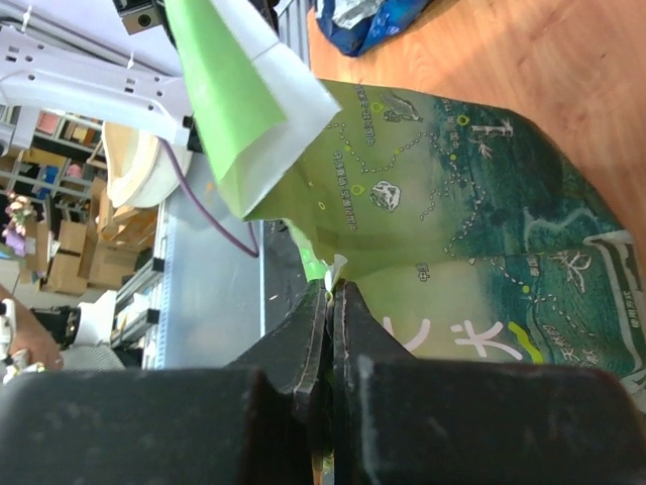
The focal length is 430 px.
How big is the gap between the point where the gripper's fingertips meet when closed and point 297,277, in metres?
0.364

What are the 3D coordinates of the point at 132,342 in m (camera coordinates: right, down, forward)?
(-0.407, 0.213, 0.931)

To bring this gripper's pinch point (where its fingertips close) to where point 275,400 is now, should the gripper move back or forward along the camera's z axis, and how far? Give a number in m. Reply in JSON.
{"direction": "back", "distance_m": 0.108}

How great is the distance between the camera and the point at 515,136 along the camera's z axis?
213mm

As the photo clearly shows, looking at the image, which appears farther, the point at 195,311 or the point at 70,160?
the point at 70,160

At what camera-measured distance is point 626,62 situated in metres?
0.275

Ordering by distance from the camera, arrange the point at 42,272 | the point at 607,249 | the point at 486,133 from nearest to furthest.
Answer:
1. the point at 607,249
2. the point at 486,133
3. the point at 42,272

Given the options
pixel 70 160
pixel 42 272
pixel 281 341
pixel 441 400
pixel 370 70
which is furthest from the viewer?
pixel 70 160

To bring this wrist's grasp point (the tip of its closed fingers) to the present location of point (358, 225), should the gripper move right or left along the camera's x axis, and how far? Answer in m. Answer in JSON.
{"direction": "right", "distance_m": 0.019}

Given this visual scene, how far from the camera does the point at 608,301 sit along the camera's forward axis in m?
0.169

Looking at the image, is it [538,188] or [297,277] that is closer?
[538,188]

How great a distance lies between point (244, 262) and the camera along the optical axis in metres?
0.627

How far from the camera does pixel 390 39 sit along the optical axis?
1.578 ft

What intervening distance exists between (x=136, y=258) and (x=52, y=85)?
3368 mm

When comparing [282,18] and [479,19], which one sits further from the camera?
[282,18]

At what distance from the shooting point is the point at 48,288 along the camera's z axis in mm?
3359

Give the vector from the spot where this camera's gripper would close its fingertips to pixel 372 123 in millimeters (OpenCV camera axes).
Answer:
(28, -74, 58)

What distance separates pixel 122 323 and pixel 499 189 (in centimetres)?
95.9

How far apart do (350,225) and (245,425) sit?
0.155 metres

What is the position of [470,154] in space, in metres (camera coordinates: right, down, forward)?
(0.071, -0.042, 0.206)

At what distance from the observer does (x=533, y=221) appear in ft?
0.633

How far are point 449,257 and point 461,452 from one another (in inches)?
6.20

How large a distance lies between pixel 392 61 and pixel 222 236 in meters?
0.387

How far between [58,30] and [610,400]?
0.819m

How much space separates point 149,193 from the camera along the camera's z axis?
91.7cm

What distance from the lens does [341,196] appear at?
190 millimetres

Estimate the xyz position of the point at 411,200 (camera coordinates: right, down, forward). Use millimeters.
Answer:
(40, -19, 195)
